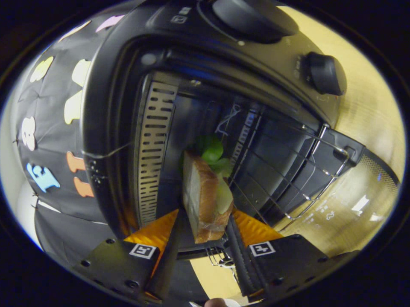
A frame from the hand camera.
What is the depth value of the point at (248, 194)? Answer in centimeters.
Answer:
It's roughly 21.2 centimeters from the lens.
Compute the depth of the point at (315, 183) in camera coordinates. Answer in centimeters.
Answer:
Maybe 12.5 centimeters.
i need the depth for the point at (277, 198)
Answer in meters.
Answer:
I'd estimate 0.164 meters.
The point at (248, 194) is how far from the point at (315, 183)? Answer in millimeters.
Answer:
Roughly 114 millimeters in a straight line.
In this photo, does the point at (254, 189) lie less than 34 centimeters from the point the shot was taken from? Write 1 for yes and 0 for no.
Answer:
1
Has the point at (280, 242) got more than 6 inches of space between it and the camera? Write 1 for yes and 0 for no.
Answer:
0
